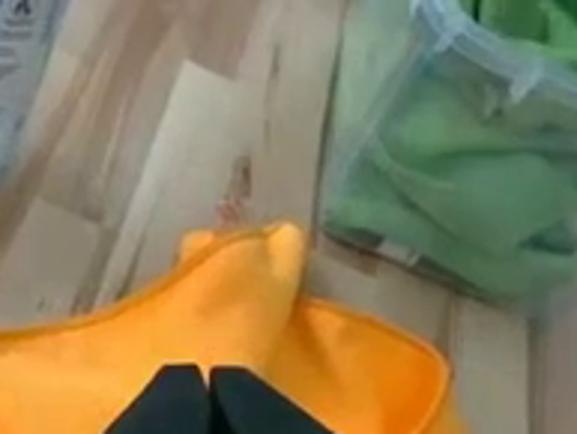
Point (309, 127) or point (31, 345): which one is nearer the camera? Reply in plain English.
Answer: Of point (309, 127) and point (31, 345), nearest the camera position is point (31, 345).
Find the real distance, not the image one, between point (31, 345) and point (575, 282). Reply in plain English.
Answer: A string stretched from point (31, 345) to point (575, 282) would measure 29.9 cm.
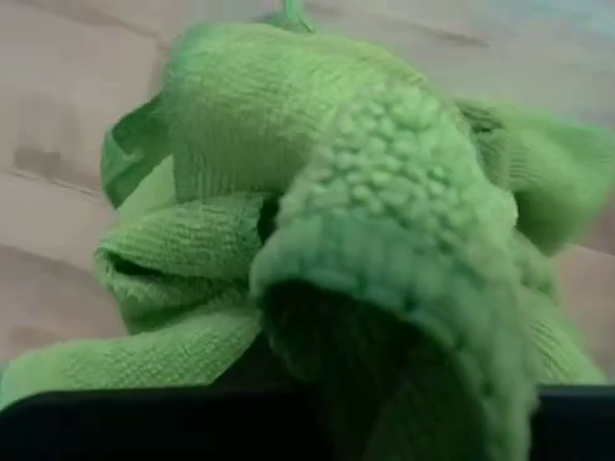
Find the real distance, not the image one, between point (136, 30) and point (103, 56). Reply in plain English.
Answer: A string stretched from point (136, 30) to point (103, 56) would measure 2.2 cm.
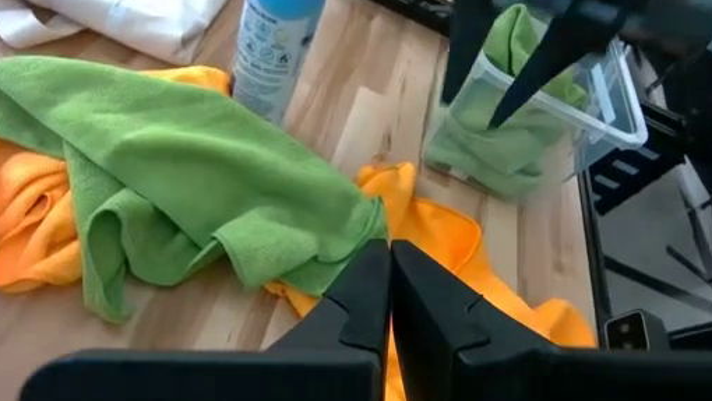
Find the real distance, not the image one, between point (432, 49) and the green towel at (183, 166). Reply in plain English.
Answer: A string stretched from point (432, 49) to the green towel at (183, 166) would measure 44.7 cm.
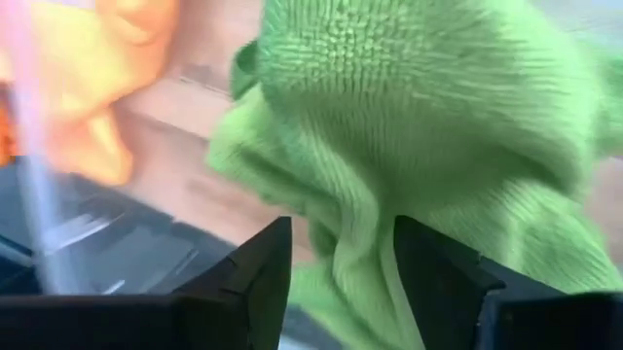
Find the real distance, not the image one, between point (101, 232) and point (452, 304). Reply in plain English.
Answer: A string stretched from point (101, 232) to point (452, 304) would measure 36.2 cm.
